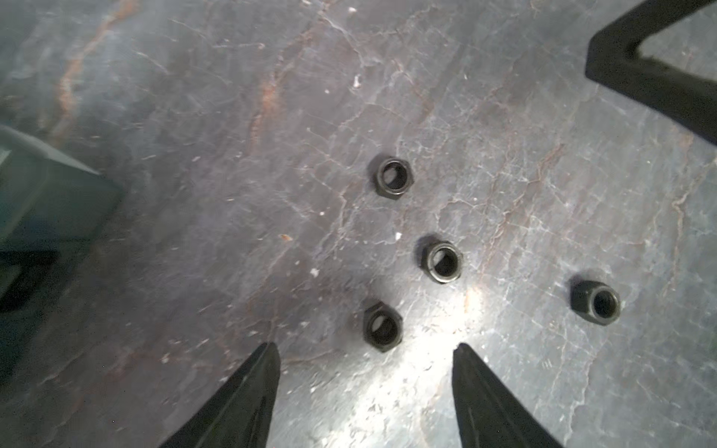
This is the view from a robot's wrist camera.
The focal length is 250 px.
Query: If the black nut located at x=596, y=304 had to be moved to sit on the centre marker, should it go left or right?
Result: Left.
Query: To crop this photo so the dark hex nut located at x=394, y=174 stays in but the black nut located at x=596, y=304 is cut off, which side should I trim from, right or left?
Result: Right.
